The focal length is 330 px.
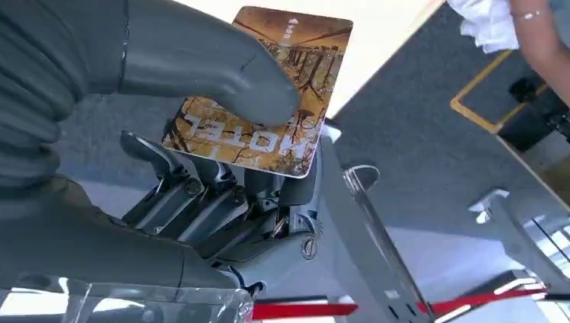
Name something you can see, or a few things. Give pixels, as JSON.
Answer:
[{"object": "card", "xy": [316, 84]}]

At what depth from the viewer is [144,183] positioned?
62.29 inches

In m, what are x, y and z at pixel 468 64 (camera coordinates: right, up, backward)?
(0.915, 0.484, -1.636)

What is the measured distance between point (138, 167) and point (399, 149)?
4.778 feet

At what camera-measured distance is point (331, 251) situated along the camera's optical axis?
1260mm

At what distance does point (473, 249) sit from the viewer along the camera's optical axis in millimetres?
4206

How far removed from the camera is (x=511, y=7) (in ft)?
2.171

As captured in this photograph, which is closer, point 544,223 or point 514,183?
point 514,183

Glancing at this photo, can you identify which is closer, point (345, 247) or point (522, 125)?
point (345, 247)

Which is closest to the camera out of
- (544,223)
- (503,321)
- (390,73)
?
(390,73)

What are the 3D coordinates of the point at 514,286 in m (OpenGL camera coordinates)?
(4.143, -2.252, -5.810)

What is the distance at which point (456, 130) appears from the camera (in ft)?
6.640

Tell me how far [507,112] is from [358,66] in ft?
6.658

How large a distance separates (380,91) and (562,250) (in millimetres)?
5262

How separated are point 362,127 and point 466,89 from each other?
1.959 feet

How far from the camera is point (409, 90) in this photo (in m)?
1.642

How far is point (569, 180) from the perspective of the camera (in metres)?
1.958

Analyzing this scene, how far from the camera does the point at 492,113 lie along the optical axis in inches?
78.63
